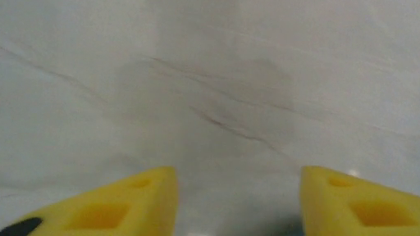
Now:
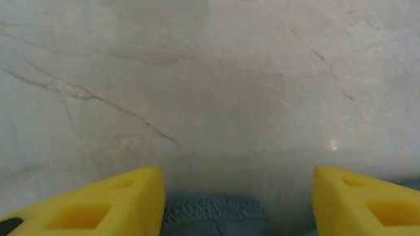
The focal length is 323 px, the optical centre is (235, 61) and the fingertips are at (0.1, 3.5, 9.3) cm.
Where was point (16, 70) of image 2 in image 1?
[206, 112]
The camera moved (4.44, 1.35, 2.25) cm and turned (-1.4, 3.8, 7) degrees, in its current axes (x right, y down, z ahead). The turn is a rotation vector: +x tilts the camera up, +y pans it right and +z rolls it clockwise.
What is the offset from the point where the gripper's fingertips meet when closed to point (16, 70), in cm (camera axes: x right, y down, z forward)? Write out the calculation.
Same point in image 1: (206, 112)
Lens distortion: small
Without the rotation = (206, 112) rotated by (1.4, -3.8, -7) degrees = (190, 109)
Disparity in x = 190 - 16 = 174 px
Pixels from centre = 190 - 235 = -45 px
Depth = (focal length * move right - pixels from centre * move ahead) / disparity = (323 * 4.44 - (-45) * 2.25) / 174 = (1434.12 - (-101.25)) / 174 = 1535.37 / 174 = 8.8 cm
Right of the camera = (x - centre x) * depth / focal length = (16 - 235) * 8.8 / 323 = -6.0 cm
Down from the camera = (y - centre y) * depth / focal length = (70 - 61) * 8.8 / 323 = 0.2 cm
From the fingertips = (right, down, depth) - fingertips = (-6.0, 0.2, 8.8) - (0.1, 3.5, 9.3) = (-6.1, -3.3, -0.5) cm
Would the fingertips close on that exact spot? no
